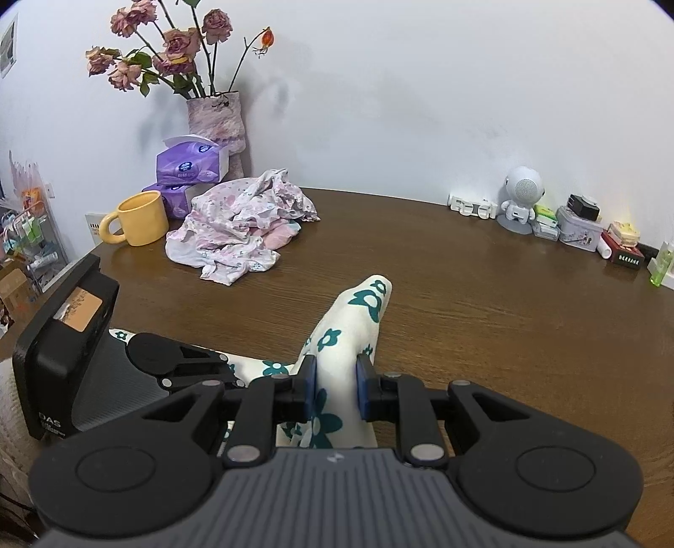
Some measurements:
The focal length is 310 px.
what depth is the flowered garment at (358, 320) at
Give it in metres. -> Roughly 0.148 m from the viewpoint.
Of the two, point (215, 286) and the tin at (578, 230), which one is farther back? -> My answer is the tin at (578, 230).
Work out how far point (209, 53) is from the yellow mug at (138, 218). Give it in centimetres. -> About 35.9 cm apart.
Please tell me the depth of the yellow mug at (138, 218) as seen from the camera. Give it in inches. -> The depth is 19.1 in.
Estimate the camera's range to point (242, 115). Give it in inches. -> Maybe 26.3 in.
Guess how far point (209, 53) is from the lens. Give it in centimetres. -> 46.8 cm from the camera.
